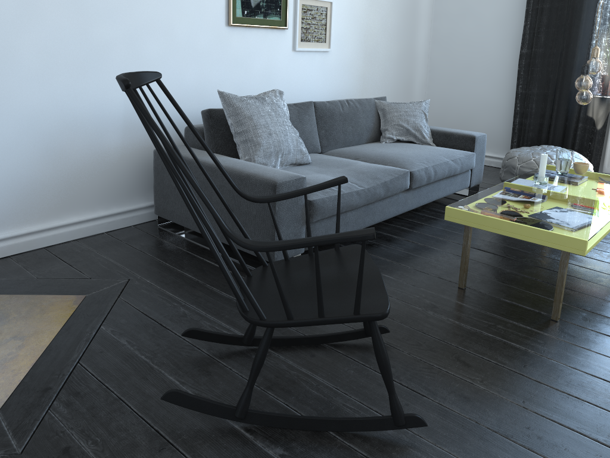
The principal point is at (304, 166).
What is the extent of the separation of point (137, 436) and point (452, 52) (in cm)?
476

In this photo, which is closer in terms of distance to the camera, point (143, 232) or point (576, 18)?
point (143, 232)

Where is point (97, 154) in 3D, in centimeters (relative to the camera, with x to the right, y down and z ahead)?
(-117, -7, 296)

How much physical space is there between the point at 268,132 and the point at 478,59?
3050 mm

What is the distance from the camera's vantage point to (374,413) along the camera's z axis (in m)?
1.62

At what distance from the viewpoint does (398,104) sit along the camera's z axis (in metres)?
4.23

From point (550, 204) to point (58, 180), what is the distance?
815 cm

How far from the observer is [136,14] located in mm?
2994

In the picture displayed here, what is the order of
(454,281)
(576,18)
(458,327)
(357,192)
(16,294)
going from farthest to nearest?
(576,18)
(357,192)
(454,281)
(16,294)
(458,327)

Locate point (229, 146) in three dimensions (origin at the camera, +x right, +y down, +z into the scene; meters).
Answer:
(-0.45, -0.12, 3.12)

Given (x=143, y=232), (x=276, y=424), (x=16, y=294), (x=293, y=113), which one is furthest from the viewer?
(x=293, y=113)

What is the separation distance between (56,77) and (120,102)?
38 centimetres

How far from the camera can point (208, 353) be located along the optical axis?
74.8 inches

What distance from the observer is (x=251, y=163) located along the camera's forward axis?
275cm

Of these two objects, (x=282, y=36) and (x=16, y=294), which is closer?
(x=16, y=294)

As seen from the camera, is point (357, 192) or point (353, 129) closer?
point (357, 192)

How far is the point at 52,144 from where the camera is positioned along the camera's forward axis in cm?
277

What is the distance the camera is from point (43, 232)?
2.80 m

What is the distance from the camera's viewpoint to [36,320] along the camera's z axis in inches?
81.7

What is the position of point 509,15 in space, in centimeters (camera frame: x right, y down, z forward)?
(192, -142, 494)

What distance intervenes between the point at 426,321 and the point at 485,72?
3601 mm

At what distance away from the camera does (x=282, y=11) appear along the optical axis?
3825 millimetres

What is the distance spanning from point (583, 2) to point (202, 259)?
3.80 meters
